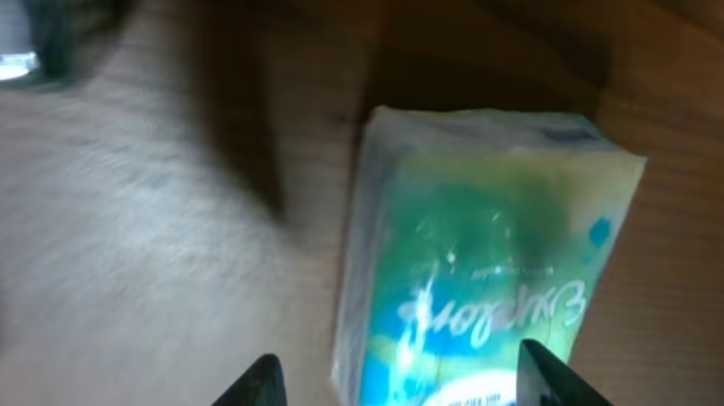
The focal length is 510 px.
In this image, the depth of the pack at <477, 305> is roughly 9.0cm.
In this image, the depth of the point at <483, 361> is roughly 9.6cm.
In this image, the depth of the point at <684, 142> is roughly 12.6cm.
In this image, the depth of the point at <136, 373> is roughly 12.6cm.
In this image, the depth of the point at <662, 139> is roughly 12.4cm.
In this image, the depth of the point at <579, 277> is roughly 9.5cm.
